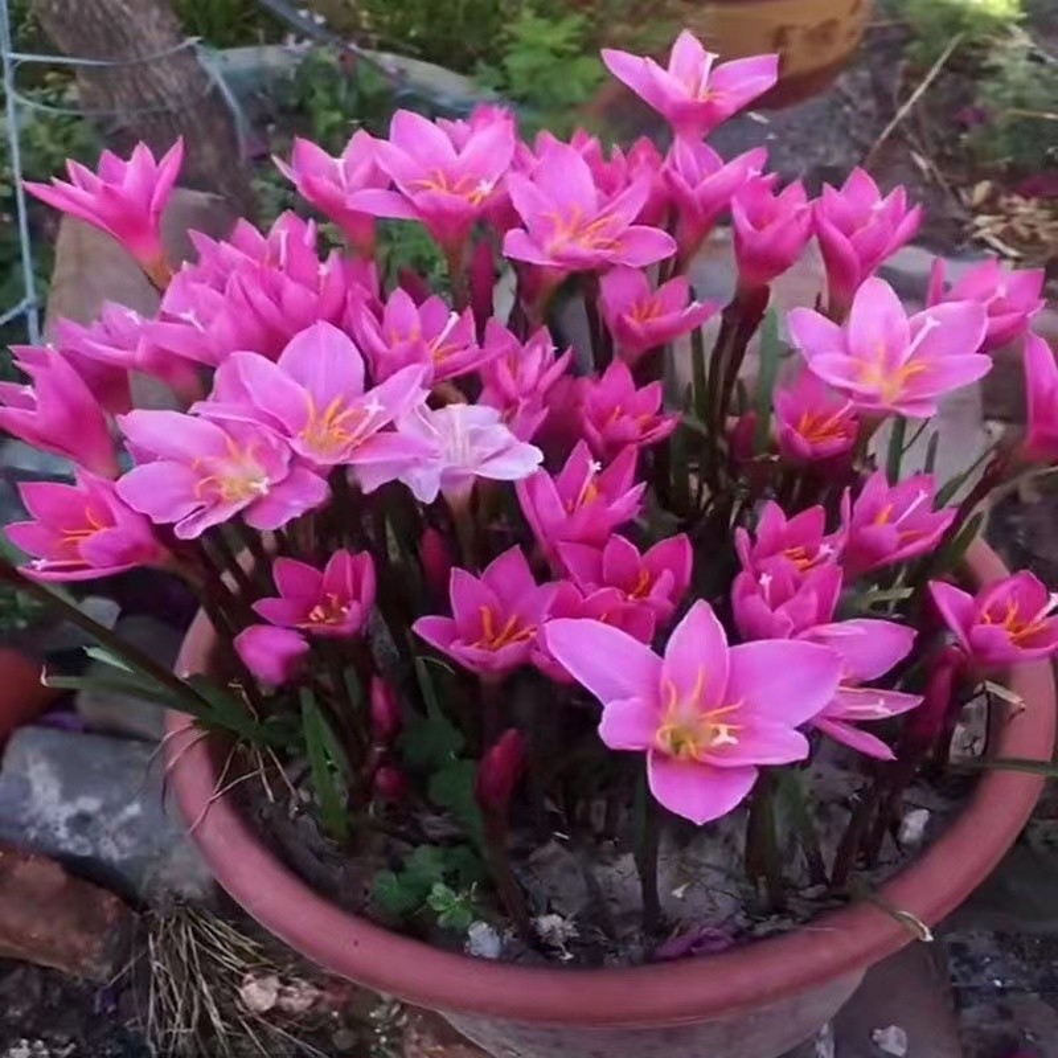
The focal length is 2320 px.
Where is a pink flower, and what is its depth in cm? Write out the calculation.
Pixel: (700, 704)
Endpoints: (549, 648), (811, 720)
Apparent size = √((811 − 549)² + (720 − 648)²) = 272 px
True size ≈ 8.6 cm
Distance = focal length × true size ÷ apparent size = 2320 × 8.6 ÷ 272 = 73.4 cm
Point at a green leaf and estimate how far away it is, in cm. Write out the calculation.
Pixel: (325, 769)
Endpoints: (307, 691), (341, 840)
Apparent size = √((341 − 307)² + (840 − 691)²) = 153 px
True size ≈ 5.7 cm
Distance = focal length × true size ÷ apparent size = 2320 × 5.7 ÷ 153 = 86.4 cm
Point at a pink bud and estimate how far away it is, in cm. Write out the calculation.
Pixel: (500, 771)
Endpoints: (487, 811), (515, 729)
Apparent size = √((515 − 487)² + (811 − 729)²) = 87 px
True size ≈ 3.0 cm
Distance = focal length × true size ÷ apparent size = 2320 × 3.0 ÷ 87 = 80.0 cm
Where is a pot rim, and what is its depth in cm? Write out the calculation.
Pixel: (650, 979)
Endpoints: (253, 913), (993, 866)
Apparent size = √((993 − 253)² + (913 − 866)²) = 741 px
True size ≈ 27.9 cm
Distance = focal length × true size ÷ apparent size = 2320 × 27.9 ÷ 741 = 87.4 cm
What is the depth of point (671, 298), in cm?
85.8
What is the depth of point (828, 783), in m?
0.936
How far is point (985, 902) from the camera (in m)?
1.169
